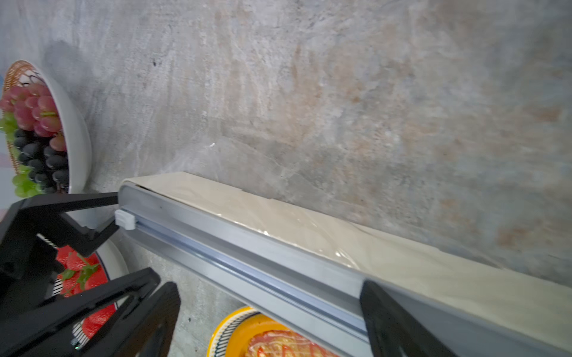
> Quick one: depth of pixel (340, 278) in cm?
9.9
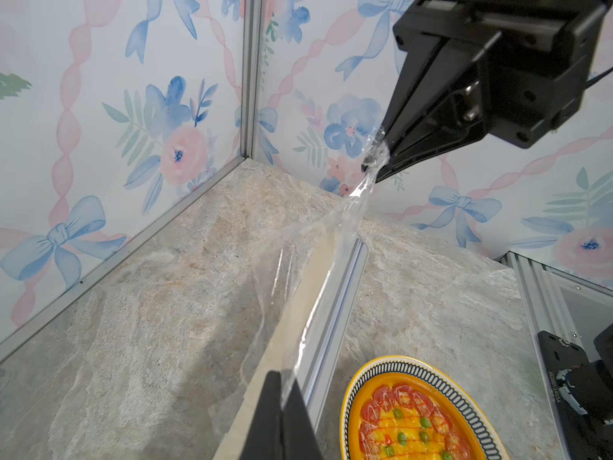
> Quick one: depth of pixel (525, 134) in cm?
16.3
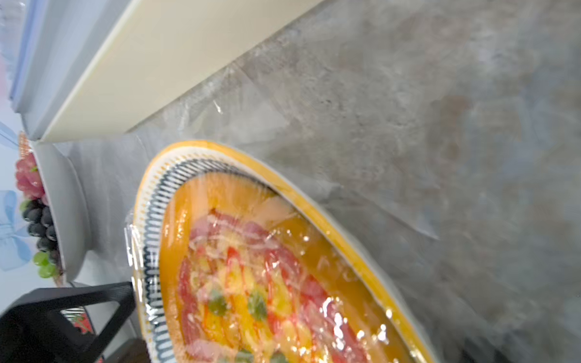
> Quick one: depth of pixel (374, 102) in cm?
10.4
